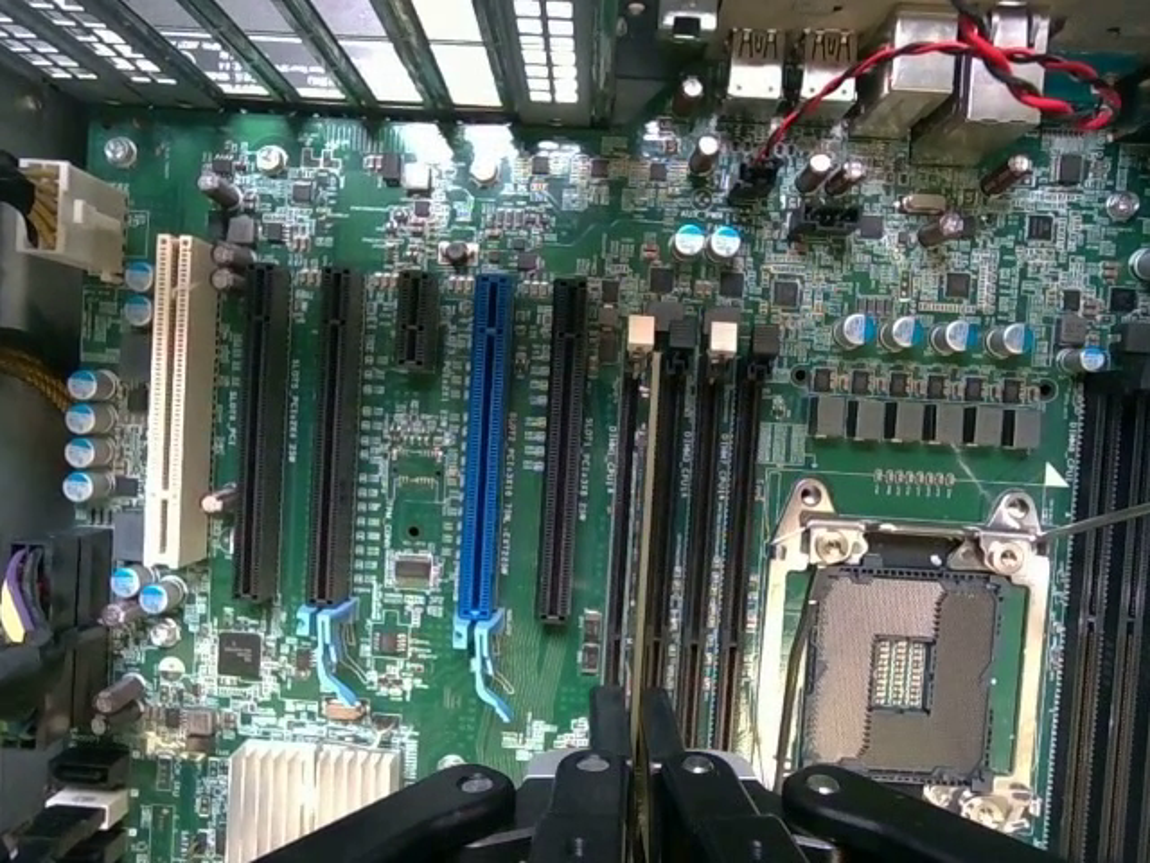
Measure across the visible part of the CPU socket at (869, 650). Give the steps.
Physical size ≈ 7.7 cm
Opposite edges: (762, 643), (1042, 663)
Apparent size = √((1042 - 762)² + (663 - 643)²) = 281 px
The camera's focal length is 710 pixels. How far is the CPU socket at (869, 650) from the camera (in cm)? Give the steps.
Distance = focal length × physical size / apparent size = 710 × 7.7 / 281 = 19.5 cm
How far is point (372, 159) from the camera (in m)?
0.193
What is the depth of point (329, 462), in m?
0.191
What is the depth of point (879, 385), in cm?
19.1
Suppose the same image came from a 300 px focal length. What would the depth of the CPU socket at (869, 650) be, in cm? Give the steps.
Distance = focal length × physical size / apparent size = 300 × 7.7 / 281 = 8.2 cm
